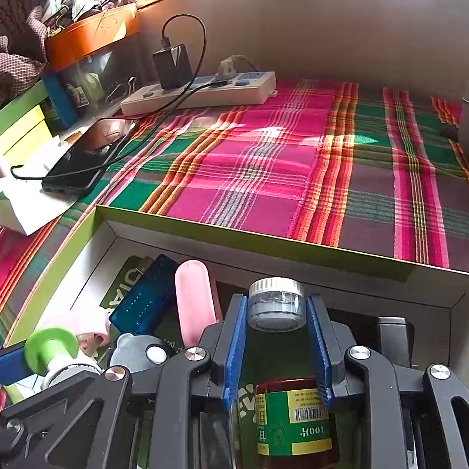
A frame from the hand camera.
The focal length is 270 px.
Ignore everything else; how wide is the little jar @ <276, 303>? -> That'd be about 2.5 centimeters.
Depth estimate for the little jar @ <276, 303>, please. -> 11.2 centimeters, roughly.
